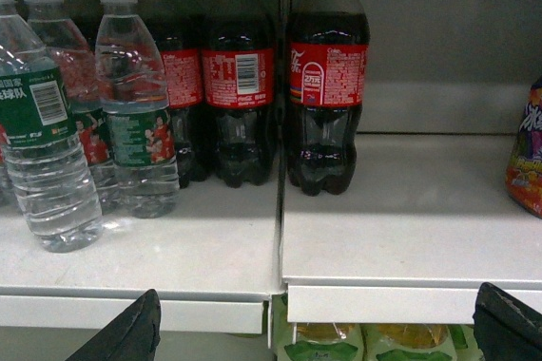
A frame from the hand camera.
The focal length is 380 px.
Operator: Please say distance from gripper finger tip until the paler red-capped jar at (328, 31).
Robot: 330 mm
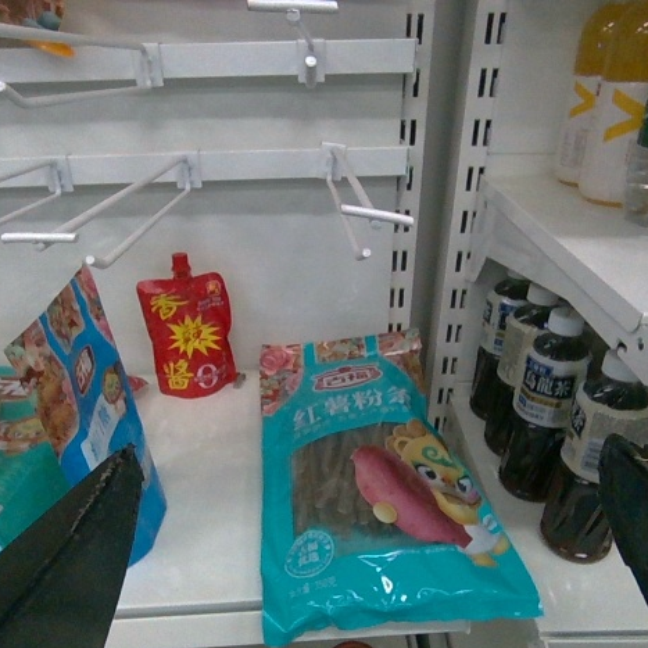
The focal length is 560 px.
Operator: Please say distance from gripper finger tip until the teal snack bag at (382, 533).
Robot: 357 mm
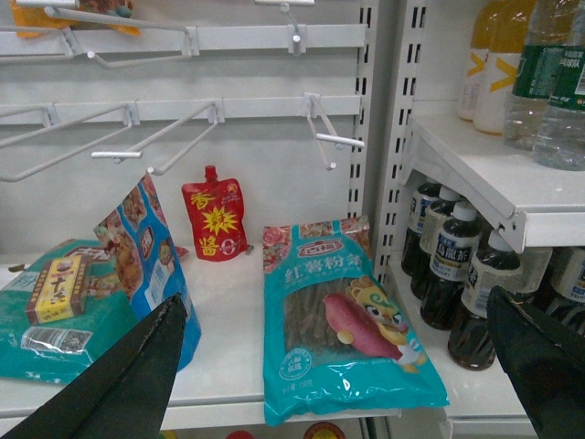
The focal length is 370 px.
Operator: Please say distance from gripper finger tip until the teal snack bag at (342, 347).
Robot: 359 mm
